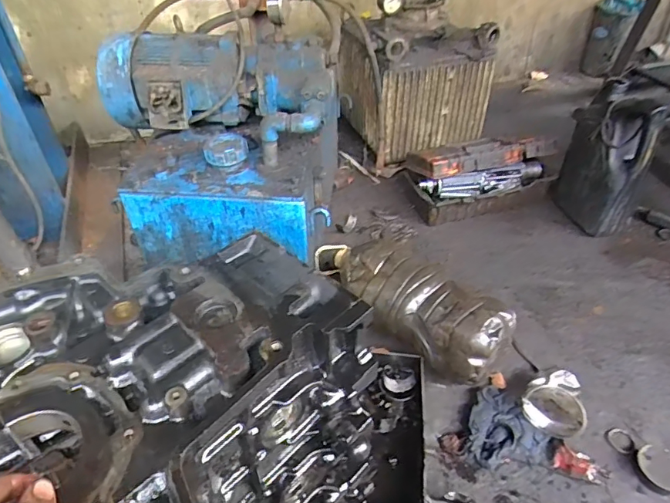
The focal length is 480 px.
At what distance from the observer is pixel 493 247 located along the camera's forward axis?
120.2cm

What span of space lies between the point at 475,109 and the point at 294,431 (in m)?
1.227

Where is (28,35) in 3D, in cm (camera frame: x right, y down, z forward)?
(-87.4, -61.7, 136.4)

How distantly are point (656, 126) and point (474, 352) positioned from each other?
0.694 m

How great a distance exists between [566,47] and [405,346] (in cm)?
178.5

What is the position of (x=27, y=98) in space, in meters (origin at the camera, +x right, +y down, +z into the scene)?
(-0.715, -0.356, 1.111)

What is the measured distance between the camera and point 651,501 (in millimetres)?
748

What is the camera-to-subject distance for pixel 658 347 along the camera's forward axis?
96.9 cm

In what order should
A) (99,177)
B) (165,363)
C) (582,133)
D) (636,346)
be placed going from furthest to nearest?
(99,177) > (582,133) > (636,346) > (165,363)

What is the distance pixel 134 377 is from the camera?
0.382 meters

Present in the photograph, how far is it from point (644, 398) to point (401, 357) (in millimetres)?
455

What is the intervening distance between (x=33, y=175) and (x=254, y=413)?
0.983 m

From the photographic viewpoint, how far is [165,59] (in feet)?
3.060

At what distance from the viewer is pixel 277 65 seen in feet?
3.074

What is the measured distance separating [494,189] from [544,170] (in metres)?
0.186

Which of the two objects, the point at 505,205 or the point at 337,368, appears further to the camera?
the point at 505,205

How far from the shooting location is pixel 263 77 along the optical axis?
3.102 feet

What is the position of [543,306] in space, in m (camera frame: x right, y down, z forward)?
(0.463, 0.123, 1.063)

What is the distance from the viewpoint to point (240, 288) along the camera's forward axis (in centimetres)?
42.9

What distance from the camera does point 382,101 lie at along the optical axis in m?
1.289

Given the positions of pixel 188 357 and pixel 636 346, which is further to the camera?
pixel 636 346

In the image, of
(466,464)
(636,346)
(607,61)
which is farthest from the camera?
(607,61)

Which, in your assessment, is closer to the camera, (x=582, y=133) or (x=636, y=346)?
(x=636, y=346)
